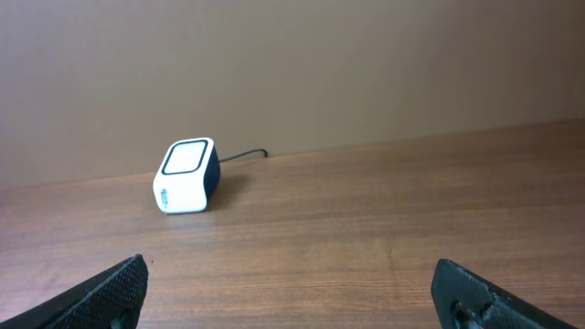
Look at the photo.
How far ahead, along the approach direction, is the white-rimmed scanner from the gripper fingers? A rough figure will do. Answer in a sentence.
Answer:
The remaining forward travel before the fingers are even with the white-rimmed scanner is 36 centimetres.
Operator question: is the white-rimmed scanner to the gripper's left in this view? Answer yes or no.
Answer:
Yes
